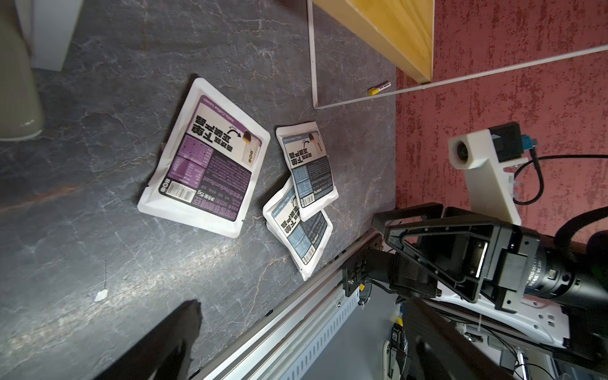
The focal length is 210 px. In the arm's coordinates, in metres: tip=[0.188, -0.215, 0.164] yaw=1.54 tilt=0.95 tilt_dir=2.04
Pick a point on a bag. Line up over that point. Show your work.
Bag: pixel (199, 189)
Spot straight below the gripper: (169, 241)
Offset right in the image ≈ 0.023 m
Offset up in the image ≈ 0.043 m
Image right, in the arm's axes = (cos(yaw), sin(yaw)) = (cos(1.54), sin(1.54)) = (0.031, 1.000)
Image up, in the arm's axes = (-sin(yaw), cos(yaw)) = (-1.000, 0.031)
Move = offset right × image right + offset up × image up = 0.023 × (0.031, 1.000) + 0.043 × (-1.000, 0.031) = (-0.042, 0.024) m
New position = tip + move = (0.188, -0.215) + (-0.042, 0.024) = (0.146, -0.191) m
Length of the move = √((-0.042)² + 0.024²) = 0.048 m
Lined up already (within 0.02 m)? 0.048 ≥ 0.02, so no
